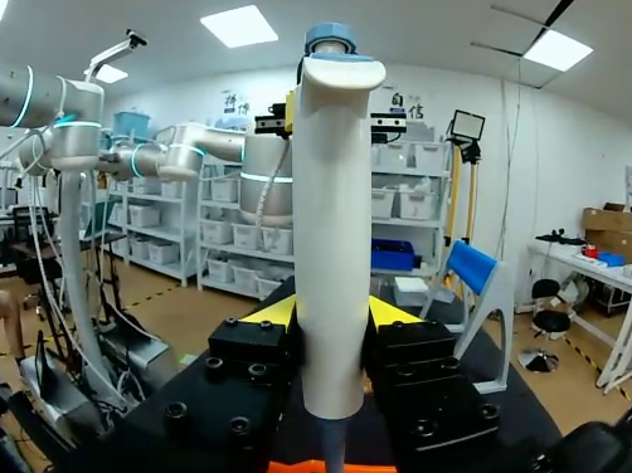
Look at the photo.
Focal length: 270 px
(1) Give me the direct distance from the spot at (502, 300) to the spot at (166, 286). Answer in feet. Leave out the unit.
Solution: 10.0
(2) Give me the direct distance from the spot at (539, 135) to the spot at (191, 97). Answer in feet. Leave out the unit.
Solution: 14.7
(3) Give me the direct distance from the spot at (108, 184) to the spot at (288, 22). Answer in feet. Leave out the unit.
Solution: 10.7
